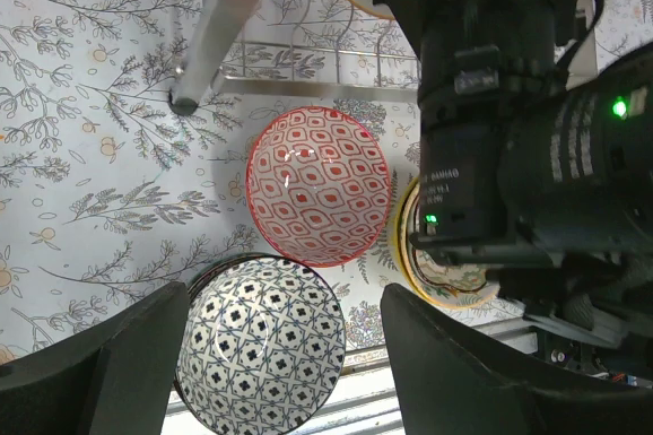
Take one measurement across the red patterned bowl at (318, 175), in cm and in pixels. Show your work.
Real size: about 11.7 cm
Opposite edges: (318, 107), (318, 266)
Apparent size = 266 - 107 = 159 px
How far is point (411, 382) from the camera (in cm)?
11.5
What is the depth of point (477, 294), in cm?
36.5
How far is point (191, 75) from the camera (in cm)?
27.3
